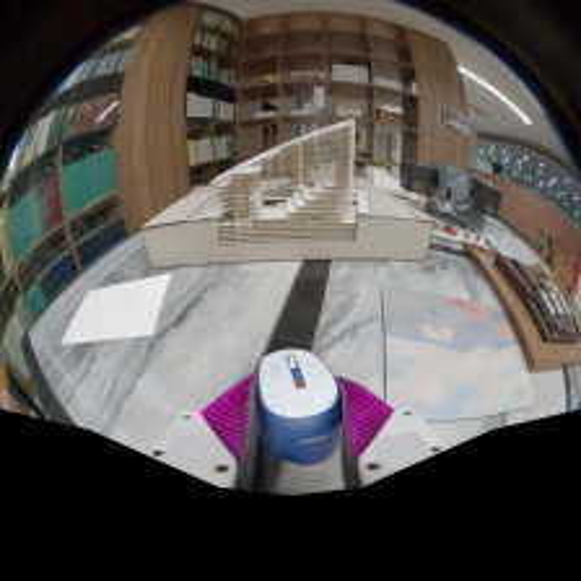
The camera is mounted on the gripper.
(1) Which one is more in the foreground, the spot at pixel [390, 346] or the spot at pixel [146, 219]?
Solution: spot at pixel [390, 346]
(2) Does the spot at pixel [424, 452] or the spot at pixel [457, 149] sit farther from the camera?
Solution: spot at pixel [457, 149]
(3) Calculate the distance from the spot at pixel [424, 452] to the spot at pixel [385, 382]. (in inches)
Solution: 6.1
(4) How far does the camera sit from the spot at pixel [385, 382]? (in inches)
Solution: 7.8
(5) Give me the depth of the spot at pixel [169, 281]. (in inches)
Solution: 13.4
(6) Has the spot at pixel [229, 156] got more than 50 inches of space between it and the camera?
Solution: Yep.
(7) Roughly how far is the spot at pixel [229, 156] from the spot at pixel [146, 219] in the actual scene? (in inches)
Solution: 60.2
